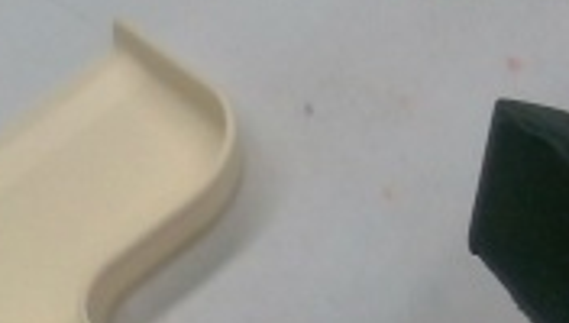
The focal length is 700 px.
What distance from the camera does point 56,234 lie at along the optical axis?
0.221m

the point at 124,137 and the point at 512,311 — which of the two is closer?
the point at 512,311

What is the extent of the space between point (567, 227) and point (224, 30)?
0.200m

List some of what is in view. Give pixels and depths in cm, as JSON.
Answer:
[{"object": "dustpan", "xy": [85, 237], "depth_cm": 21.7}]

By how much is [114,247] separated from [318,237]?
0.063m

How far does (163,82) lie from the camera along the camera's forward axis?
0.259 metres

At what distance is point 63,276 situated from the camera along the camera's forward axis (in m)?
0.210

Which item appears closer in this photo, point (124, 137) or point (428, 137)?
point (428, 137)

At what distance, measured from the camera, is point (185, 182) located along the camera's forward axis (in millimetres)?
225

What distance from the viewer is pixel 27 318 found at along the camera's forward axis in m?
0.201

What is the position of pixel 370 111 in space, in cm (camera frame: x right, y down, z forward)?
(2.6, -1.6, 23.1)

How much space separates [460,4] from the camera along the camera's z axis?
0.255 metres

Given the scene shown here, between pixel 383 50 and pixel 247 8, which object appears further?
pixel 247 8

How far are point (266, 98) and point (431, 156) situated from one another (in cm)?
6.0

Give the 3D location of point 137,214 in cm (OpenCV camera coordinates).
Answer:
(-4.7, 1.7, 22.0)

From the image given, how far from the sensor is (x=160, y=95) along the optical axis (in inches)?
10.05

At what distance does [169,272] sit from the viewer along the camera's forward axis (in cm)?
20.3

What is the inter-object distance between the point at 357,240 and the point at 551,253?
10.9 centimetres
